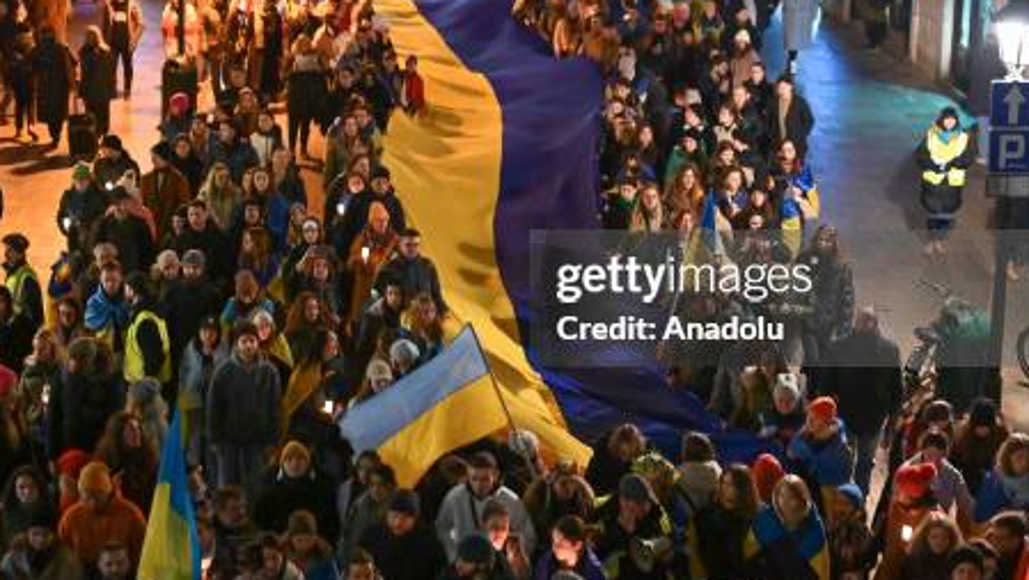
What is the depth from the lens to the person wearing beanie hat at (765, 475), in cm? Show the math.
Opposite edges: (767, 452), (767, 502)
Real size across the line of sight: about 27.0 cm
Apparent size = 502 - 452 = 50 px
Focal length: about 2130 px
Depth = focal length * real size / apparent size = 2130 * 27.0 / 50 = 1150.2 cm
